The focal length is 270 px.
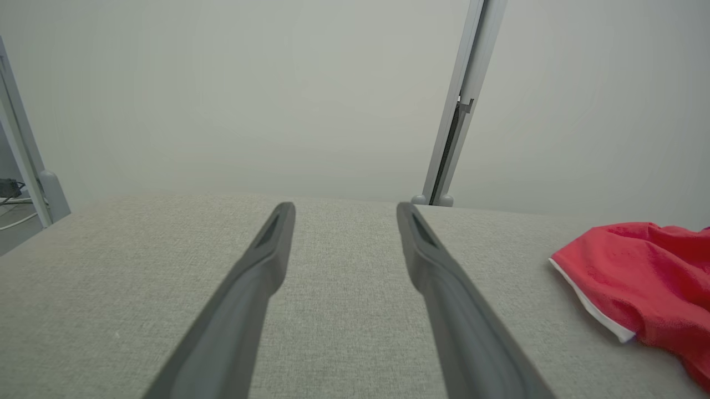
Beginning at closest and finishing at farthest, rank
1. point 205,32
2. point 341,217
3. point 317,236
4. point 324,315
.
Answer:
point 324,315 → point 317,236 → point 341,217 → point 205,32

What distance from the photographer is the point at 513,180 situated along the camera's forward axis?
2.440 ft

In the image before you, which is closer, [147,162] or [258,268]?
[258,268]

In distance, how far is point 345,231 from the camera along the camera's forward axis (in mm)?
335

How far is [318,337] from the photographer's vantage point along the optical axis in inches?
7.92

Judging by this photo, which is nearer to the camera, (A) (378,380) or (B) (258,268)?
(B) (258,268)

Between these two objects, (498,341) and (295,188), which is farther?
(295,188)

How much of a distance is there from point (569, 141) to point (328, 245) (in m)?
0.75

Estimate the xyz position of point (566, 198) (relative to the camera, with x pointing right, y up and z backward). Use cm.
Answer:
(62.4, 3.7, -77.2)

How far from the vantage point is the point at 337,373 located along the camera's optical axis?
0.18m

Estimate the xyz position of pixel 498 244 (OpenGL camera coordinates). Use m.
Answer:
(0.184, -0.044, -0.342)

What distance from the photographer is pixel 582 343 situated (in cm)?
21.8

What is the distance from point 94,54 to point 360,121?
611 millimetres

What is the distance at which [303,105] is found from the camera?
0.62m

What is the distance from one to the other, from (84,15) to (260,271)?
0.82 meters

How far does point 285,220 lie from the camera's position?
0.11m

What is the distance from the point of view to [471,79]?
2.035 feet

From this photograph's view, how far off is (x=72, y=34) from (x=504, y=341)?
901 millimetres

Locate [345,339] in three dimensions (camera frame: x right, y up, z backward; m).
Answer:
(-0.008, -0.100, -0.203)

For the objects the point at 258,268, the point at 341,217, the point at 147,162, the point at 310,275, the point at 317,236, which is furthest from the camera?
the point at 147,162

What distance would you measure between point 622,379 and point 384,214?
0.29m

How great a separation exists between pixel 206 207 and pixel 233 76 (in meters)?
0.38

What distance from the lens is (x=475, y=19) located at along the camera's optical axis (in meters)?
0.56
